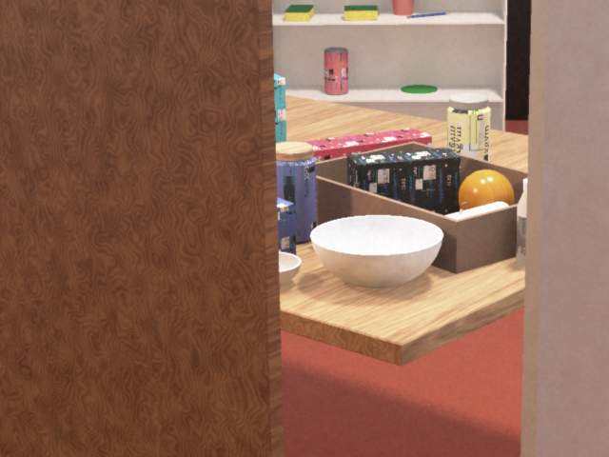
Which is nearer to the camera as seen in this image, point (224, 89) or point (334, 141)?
point (224, 89)

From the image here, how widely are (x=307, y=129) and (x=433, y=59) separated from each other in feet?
4.482

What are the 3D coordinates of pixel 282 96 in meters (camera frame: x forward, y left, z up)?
(2.469, 0.036, 0.215)

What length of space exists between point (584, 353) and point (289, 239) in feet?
1.736

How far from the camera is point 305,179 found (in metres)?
2.189

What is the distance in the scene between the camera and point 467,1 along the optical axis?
13.599 ft

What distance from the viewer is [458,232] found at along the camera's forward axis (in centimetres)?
206.0

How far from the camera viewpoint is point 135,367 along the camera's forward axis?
1.791 metres

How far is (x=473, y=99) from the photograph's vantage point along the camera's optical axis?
2426mm

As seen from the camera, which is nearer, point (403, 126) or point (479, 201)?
point (479, 201)

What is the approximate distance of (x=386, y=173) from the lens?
2.277m

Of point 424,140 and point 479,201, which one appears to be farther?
point 424,140

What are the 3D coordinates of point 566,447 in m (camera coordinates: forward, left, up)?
(1.771, -0.307, -0.257)

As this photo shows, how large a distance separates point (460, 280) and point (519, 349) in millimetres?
1435

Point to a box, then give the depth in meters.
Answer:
(410, 177), 2.287 meters

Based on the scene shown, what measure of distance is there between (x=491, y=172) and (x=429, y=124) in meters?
0.694

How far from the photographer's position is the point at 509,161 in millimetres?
2652

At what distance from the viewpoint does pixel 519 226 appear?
6.876ft
